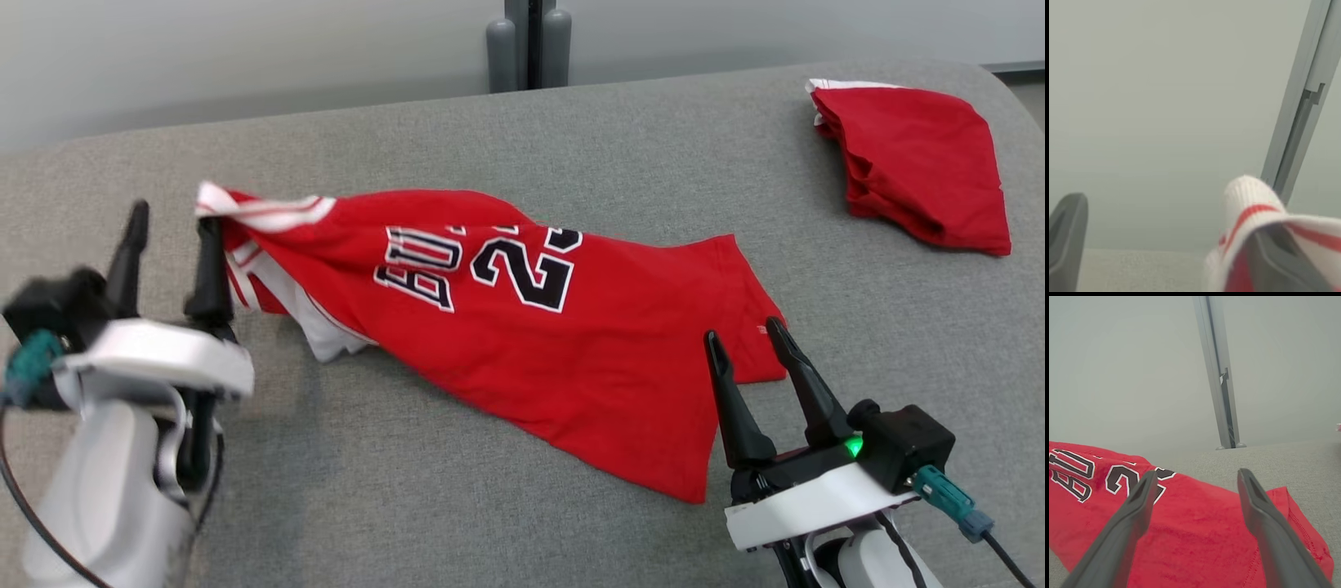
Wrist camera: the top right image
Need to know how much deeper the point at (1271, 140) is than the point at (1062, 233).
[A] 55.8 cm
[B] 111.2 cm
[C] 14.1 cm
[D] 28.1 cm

A

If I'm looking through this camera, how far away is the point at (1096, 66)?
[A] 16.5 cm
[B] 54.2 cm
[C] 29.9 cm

B

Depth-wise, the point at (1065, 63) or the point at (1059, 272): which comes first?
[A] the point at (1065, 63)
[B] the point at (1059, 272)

B

